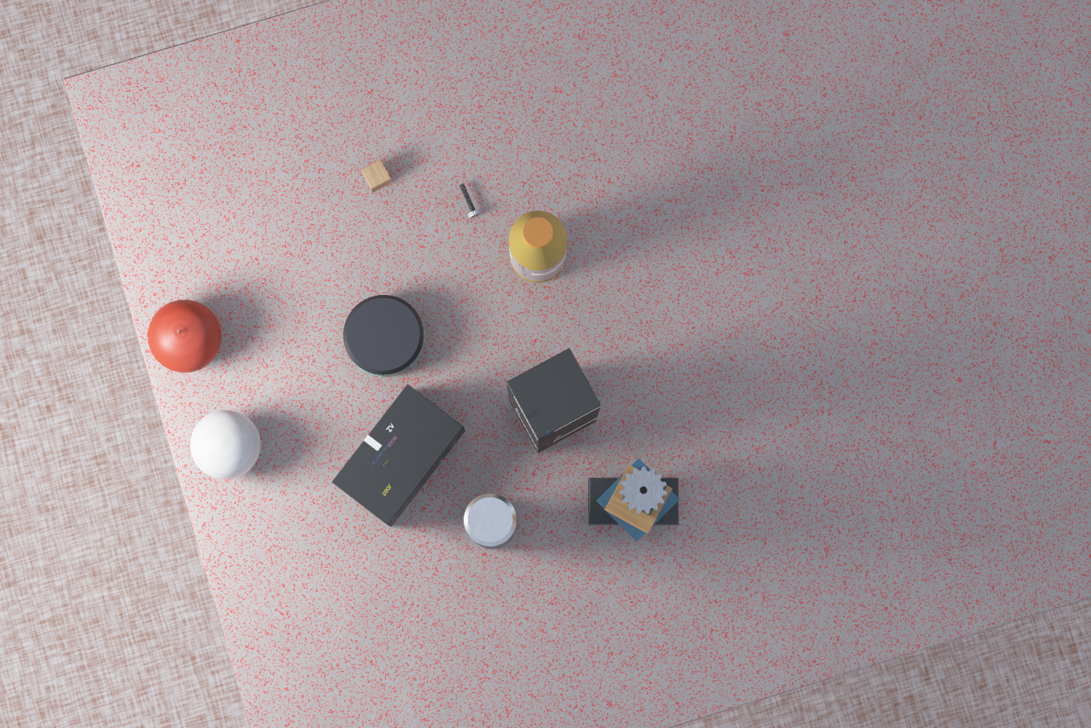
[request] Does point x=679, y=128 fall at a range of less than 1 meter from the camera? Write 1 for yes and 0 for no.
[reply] 0
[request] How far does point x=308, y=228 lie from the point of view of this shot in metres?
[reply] The depth is 2.44 meters.
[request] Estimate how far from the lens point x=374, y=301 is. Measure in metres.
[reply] Around 2.39 meters.
